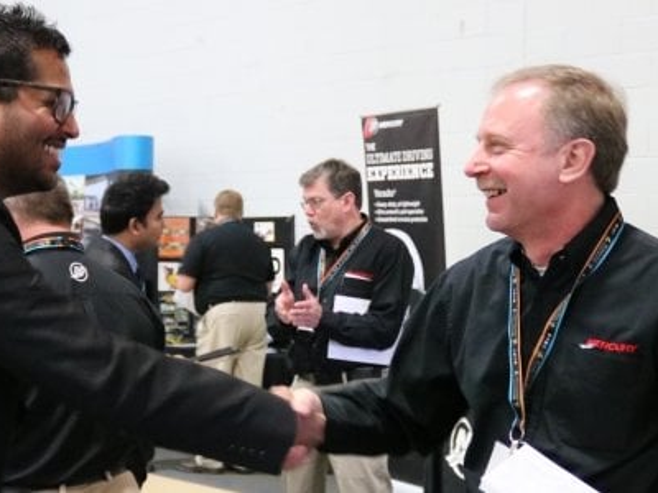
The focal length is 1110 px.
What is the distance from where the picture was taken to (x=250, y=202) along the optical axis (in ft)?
23.4

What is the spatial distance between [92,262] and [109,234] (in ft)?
3.86

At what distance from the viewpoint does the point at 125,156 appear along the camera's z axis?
7.12 meters

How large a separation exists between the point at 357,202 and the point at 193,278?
1927mm

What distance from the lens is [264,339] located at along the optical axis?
6.53m

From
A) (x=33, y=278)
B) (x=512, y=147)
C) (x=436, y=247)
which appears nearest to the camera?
(x=33, y=278)

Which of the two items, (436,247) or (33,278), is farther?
(436,247)

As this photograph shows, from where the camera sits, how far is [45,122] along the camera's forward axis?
1.59 meters

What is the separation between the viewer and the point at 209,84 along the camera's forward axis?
7.28m

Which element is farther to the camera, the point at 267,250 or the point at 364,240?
the point at 267,250

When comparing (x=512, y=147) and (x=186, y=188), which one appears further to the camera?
(x=186, y=188)

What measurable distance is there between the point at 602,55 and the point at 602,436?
4.08 meters

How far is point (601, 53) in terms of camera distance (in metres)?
5.42

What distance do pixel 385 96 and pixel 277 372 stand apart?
5.57 ft

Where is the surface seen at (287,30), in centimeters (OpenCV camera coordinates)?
(-26, -134, 685)

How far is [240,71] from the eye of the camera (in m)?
7.09

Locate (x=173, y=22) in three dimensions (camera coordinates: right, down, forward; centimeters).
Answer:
(-105, -152, 746)

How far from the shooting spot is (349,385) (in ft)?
6.67

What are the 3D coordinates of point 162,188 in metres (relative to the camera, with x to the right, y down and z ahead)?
(-0.62, -0.22, 4.07)

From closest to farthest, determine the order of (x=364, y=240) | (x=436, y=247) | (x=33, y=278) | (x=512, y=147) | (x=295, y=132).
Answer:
(x=33, y=278), (x=512, y=147), (x=364, y=240), (x=436, y=247), (x=295, y=132)

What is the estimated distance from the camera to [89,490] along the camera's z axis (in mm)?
2675

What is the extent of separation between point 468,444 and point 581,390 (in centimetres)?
25

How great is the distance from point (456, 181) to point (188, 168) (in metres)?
2.21
